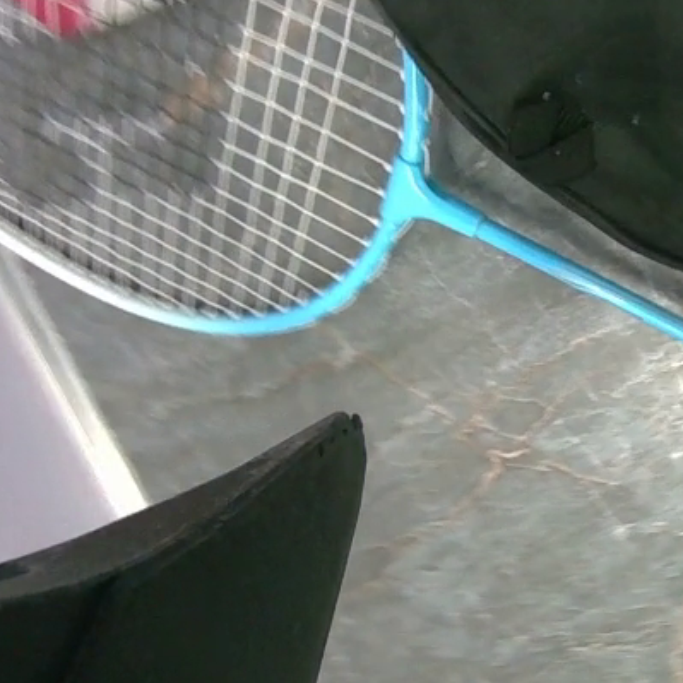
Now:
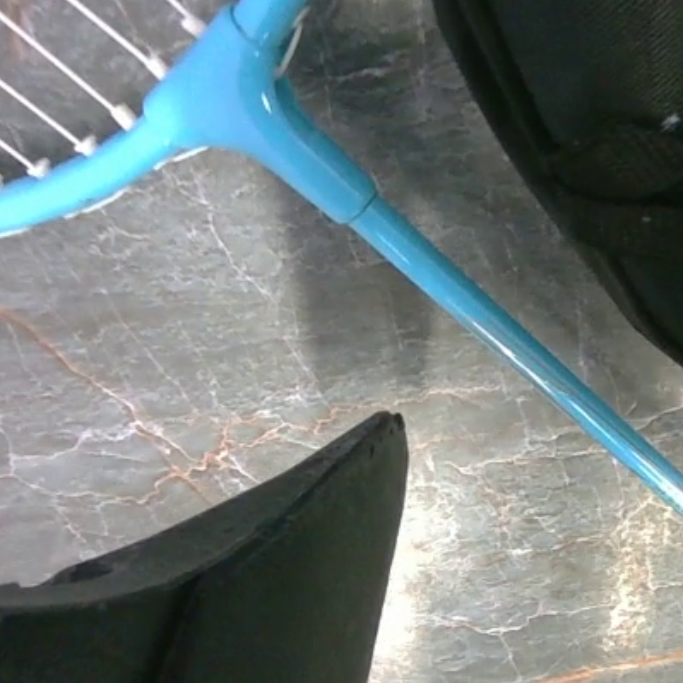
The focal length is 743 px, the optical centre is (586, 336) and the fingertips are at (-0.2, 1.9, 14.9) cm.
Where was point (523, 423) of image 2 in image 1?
[638, 349]
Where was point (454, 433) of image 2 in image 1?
[598, 368]
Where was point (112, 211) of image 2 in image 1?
[389, 281]
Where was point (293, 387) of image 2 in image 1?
[499, 361]
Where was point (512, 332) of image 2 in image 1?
[602, 284]
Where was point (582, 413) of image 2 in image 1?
[671, 329]
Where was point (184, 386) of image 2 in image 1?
[445, 376]
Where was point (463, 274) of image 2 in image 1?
[561, 256]
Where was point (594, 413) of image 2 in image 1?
[679, 327]
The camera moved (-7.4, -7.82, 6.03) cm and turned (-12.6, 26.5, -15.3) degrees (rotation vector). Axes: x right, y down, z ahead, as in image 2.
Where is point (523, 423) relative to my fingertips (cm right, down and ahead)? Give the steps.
Same point in image 1: (638, 349)
Lens distortion: small
With the camera's turn undone = (638, 349) rotated by (12.6, -26.5, 15.3) degrees = (296, 142)
Disparity in y = 142 - 423 = -281 px
Pixels from centre = 142 - 336 = -194 px
Depth = (focal length · move down - pixels from centre · move ahead) / disparity = (743 · (-7.82) - (-194) · 6.03) / (-281) = (-5810.26 - (-1169.82)) / (-281) = -4640.44 / (-281) = 16.5 cm
Right of the camera = (x - centre x) · depth / focal length = (523 - 586) · 16.5 / 743 = -1.4 cm
Down from the camera = (y - centre y) · depth / focal length = (423 - 336) · 16.5 / 743 = 1.9 cm
From the fingertips = (right, down, depth) - fingertips = (-1.4, 1.9, 16.5) - (-0.2, 1.9, 14.9) = (-1.2, 0.0, 1.6) cm
Is that point where the fingertips would close? maybe
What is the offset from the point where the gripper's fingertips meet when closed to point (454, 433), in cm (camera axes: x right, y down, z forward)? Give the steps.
Same point in image 1: (598, 368)
Lens distortion: small
With the camera's turn undone = (598, 368) rotated by (12.6, -26.5, 15.3) degrees = (244, 148)
Disparity in y = 148 - 433 = -285 px
Pixels from centre = 148 - 336 = -188 px
Depth = (focal length · move down - pixels from centre · move ahead) / disparity = (743 · (-7.82) - (-188) · 6.03) / (-285) = (-5810.26 - (-1133.64)) / (-285) = -4676.62 / (-285) = 16.4 cm
Right of the camera = (x - centre x) · depth / focal length = (454 - 586) · 16.4 / 743 = -2.9 cm
Down from the camera = (y - centre y) · depth / focal length = (433 - 336) · 16.4 / 743 = 2.1 cm
From the fingertips = (right, down, depth) - fingertips = (-2.9, 2.1, 16.4) - (-0.2, 1.9, 14.9) = (-2.7, 0.2, 1.5) cm
Is that point where the fingertips would close? maybe
